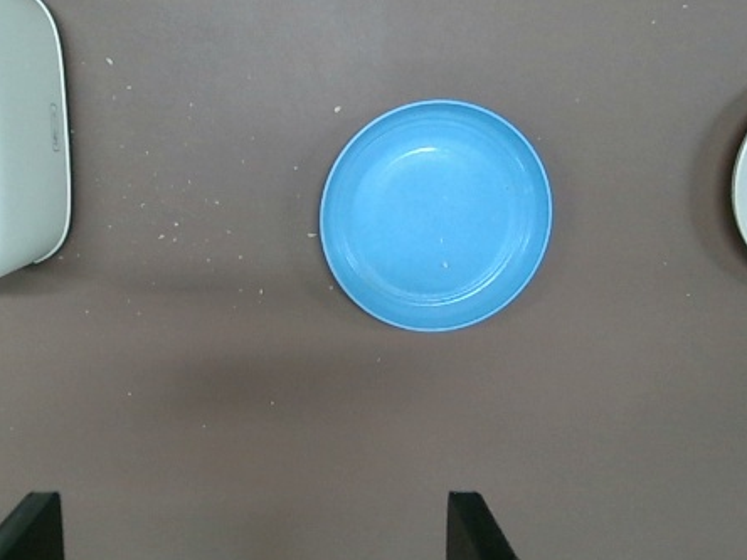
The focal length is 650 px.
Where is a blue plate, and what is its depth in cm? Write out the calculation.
Position in the image: (436, 194)
Opposite edges: (320, 216), (550, 216)
Apparent size = 550 - 320 = 230 px
Physical size: about 19.8 cm
Distance = focal length * physical size / apparent size = 650 * 19.8 / 230 = 56.0 cm
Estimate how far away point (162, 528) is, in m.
0.632
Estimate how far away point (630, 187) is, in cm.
57.4
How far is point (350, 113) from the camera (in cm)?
55.9
